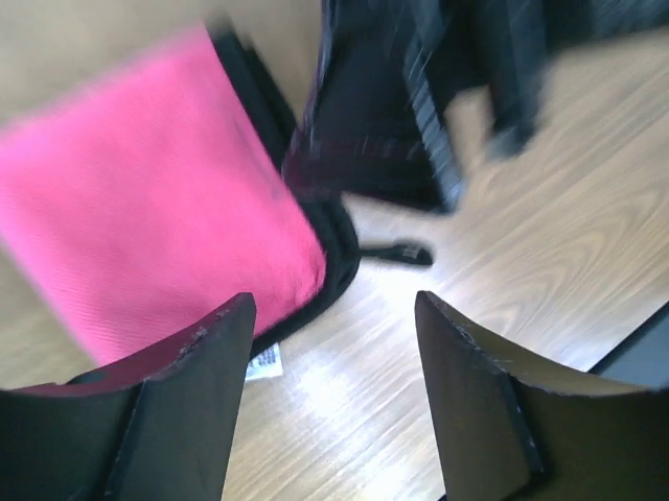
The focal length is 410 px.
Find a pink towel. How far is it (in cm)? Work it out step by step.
Pixel: (147, 206)
Edge pixels: (34, 283), (268, 158)
Size in the image = √((268 - 34)² + (283 - 158)²) = 265 px
True size ≈ 13.1 cm
Distance = focal length · true size / size in the image = 410 · 13.1 / 265 = 20.3 cm
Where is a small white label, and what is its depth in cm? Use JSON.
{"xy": [266, 365], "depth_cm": 22.2}
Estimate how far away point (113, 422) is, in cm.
6.2
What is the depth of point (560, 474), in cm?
6.2
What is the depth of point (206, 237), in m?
0.216
